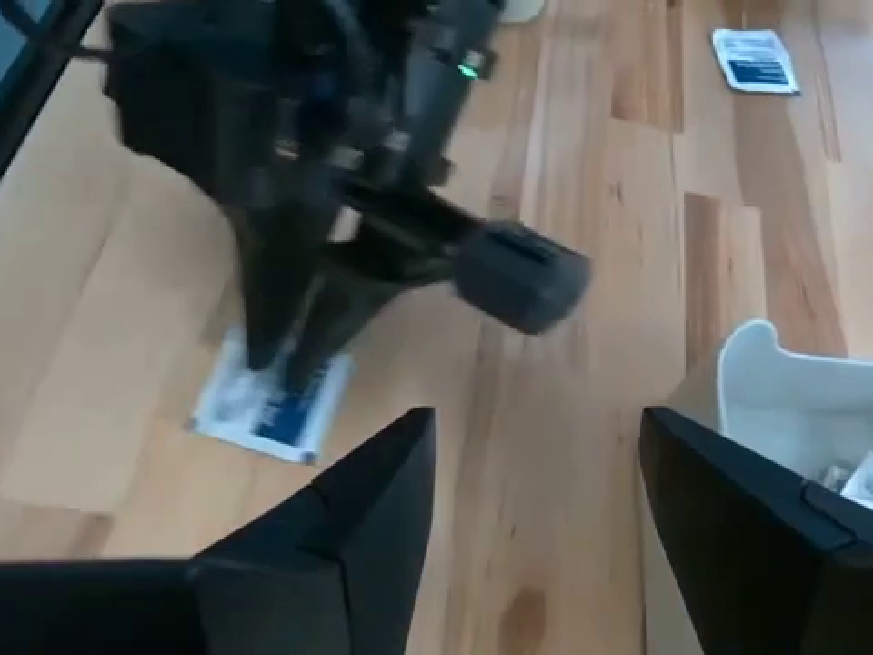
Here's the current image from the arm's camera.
Operator: In which direction and by how much should the end effector translate sideways to align with the stray packet at (753, 55), in cm? A rough figure will do. Use signs: + is right.
Robot: 16
Operator: How far is the stray packet at (753, 55) in front of your fingers, counting only the gripper's forward direction, in cm? A rough figure will do.
Robot: 31
